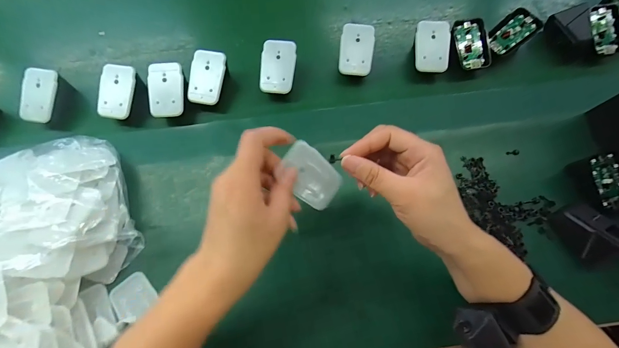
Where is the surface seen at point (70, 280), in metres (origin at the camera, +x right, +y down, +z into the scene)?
(-0.246, 0.109, 0.303)

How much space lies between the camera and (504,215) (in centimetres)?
34.8

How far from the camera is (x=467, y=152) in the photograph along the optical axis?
1.226 ft

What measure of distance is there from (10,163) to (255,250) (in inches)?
12.30

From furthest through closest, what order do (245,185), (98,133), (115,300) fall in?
(98,133) → (115,300) → (245,185)

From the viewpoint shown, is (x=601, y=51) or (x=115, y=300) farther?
(x=601, y=51)

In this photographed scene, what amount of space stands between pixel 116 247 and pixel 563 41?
2.042 ft

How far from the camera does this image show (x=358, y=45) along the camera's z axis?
1.282 feet

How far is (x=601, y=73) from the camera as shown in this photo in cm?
40.3

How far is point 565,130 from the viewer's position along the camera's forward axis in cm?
38.0

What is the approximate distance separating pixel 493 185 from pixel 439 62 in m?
0.172

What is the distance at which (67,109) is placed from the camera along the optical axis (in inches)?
15.52

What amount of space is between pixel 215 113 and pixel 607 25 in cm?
54.7

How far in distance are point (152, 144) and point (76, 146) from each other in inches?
3.08

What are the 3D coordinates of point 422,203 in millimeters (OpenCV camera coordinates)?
(87, 23, 227)

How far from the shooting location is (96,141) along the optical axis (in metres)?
0.360

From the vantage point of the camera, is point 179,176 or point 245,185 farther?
point 179,176

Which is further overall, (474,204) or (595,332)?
(474,204)

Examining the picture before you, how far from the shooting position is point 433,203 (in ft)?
0.740

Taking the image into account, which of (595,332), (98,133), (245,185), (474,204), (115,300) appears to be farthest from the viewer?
(98,133)

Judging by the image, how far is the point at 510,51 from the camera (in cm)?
40.1

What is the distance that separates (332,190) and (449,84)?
0.258 metres

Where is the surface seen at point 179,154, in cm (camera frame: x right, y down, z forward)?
(-16.7, -2.6, 37.6)
